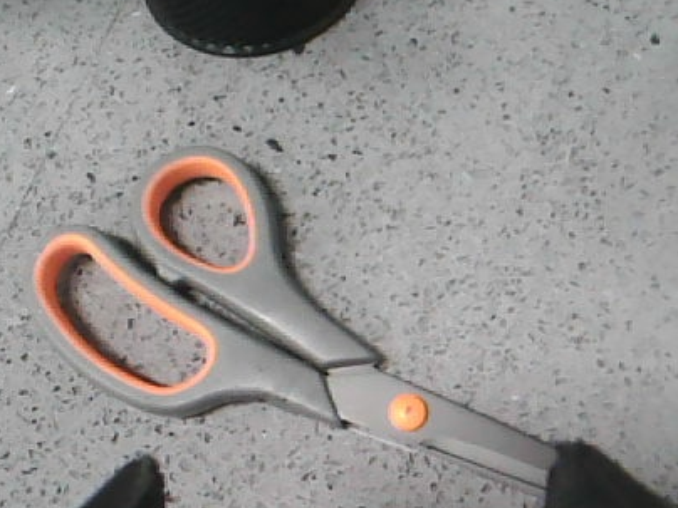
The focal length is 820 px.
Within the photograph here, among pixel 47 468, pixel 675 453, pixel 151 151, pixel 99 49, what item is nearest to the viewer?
pixel 675 453

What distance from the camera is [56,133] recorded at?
0.933 feet

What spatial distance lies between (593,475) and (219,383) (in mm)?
140

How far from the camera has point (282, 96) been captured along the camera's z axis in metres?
0.28

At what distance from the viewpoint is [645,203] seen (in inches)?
9.40

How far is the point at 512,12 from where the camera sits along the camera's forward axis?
0.912ft

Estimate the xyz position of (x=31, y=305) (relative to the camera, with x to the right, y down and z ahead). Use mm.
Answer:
(-89, 15, 241)

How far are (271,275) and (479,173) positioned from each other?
2.82 inches

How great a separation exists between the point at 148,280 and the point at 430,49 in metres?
0.12

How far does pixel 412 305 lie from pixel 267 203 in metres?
0.05

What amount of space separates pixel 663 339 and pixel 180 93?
0.17 meters

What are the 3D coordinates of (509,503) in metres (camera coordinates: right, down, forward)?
(0.044, 0.064, 0.208)

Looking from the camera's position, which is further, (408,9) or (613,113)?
(408,9)

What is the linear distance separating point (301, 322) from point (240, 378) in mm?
22

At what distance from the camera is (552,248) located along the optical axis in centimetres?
23.7

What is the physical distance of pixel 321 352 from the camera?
0.22 meters

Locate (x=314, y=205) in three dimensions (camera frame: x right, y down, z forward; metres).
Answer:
(-0.008, -0.015, 0.256)

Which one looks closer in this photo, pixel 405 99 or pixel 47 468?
pixel 47 468

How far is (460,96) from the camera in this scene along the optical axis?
0.27m

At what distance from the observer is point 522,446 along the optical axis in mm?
208

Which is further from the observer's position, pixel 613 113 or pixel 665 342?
pixel 613 113

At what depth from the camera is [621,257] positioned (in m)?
0.23

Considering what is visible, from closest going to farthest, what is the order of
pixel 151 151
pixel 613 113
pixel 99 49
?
pixel 613 113 → pixel 151 151 → pixel 99 49
